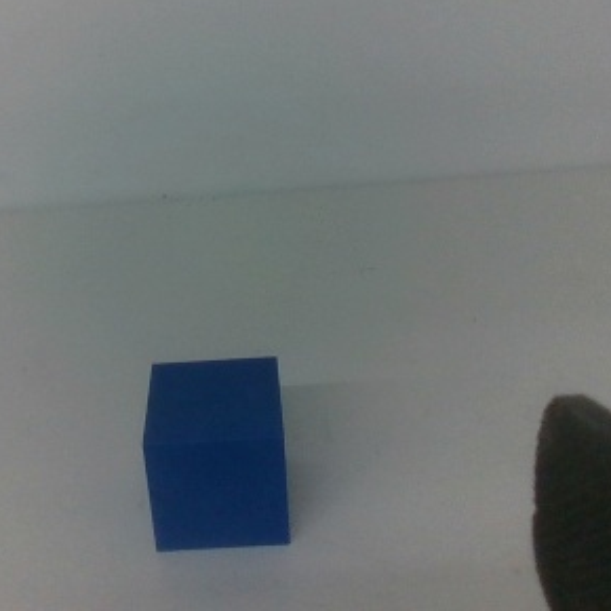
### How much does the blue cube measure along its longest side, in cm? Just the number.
6.9

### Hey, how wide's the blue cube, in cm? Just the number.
4.8

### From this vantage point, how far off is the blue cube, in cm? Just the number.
35.0

